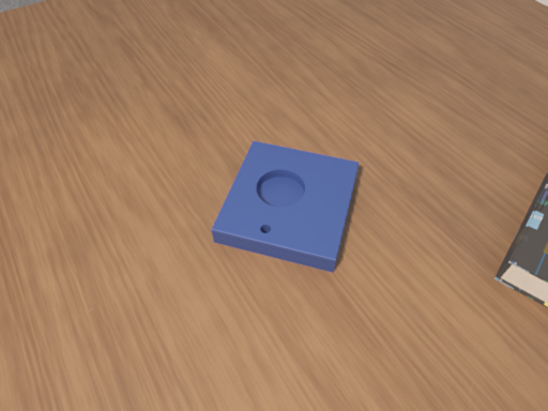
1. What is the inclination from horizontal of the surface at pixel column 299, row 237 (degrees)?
about 0°
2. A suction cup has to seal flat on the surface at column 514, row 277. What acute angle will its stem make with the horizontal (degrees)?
about 1°
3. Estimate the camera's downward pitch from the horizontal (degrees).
about 52°
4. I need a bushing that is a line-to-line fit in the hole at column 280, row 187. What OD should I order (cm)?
about 3.0cm
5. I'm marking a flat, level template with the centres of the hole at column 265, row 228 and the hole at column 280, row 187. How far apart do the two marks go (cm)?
about 3.2cm
